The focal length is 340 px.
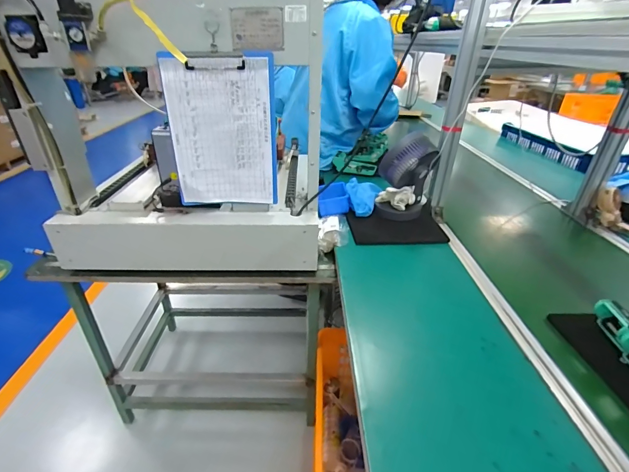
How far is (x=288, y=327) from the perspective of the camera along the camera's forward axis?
1549 mm

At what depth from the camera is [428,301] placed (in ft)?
2.335

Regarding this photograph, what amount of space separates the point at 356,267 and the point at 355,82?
0.764 metres

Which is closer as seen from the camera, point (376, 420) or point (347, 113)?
point (376, 420)

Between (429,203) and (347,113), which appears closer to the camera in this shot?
(429,203)

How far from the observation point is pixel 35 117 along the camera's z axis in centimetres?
68.5

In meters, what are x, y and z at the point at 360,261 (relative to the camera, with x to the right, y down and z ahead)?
(0.109, 0.063, 0.821)

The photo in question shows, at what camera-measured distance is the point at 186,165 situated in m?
0.731

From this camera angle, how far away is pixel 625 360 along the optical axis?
1.909 ft

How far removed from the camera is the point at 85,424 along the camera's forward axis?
1.137 metres

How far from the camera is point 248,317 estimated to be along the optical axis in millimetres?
1566

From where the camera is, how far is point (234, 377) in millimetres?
1144

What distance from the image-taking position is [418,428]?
480 millimetres

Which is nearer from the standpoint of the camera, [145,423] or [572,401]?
[572,401]

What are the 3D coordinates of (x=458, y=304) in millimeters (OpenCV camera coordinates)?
(288, 138, 693)

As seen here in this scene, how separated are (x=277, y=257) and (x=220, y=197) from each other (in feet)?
0.642

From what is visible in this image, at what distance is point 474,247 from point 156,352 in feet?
4.874

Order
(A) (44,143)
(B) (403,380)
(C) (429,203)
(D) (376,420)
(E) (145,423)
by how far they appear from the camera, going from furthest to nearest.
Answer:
1. (E) (145,423)
2. (C) (429,203)
3. (A) (44,143)
4. (B) (403,380)
5. (D) (376,420)

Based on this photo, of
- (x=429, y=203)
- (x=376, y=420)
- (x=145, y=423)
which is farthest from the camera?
(x=145, y=423)

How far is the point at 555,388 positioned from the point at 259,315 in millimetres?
1208

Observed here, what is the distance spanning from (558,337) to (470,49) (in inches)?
26.31

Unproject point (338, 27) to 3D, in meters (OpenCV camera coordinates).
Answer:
(0.081, -0.735, 1.216)

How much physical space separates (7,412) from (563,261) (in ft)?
6.454
